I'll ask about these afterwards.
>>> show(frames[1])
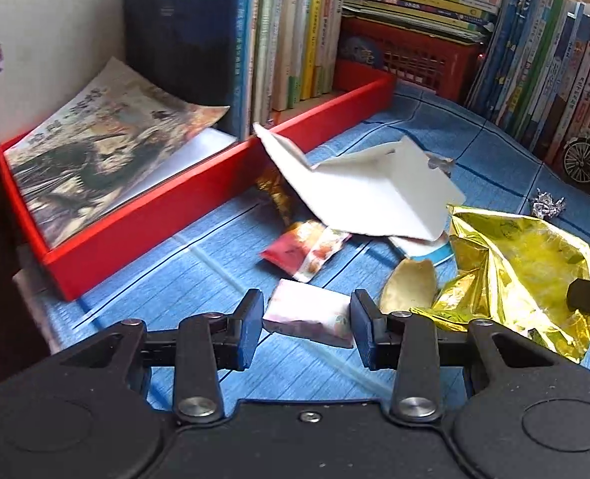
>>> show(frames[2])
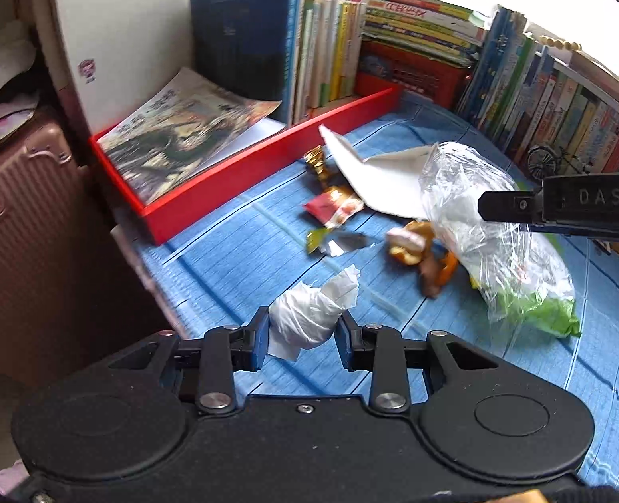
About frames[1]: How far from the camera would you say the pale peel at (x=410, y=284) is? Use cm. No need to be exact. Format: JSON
{"answer_cm": 29}
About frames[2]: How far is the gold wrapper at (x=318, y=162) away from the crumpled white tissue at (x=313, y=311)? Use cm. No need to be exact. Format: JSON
{"answer_cm": 26}
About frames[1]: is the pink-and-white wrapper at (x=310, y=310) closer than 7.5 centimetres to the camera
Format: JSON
{"answer": false}
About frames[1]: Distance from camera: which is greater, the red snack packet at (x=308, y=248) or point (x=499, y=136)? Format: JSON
{"answer": "point (x=499, y=136)"}
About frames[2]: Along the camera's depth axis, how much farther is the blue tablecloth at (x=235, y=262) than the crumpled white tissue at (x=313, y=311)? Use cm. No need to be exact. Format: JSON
{"answer_cm": 16}
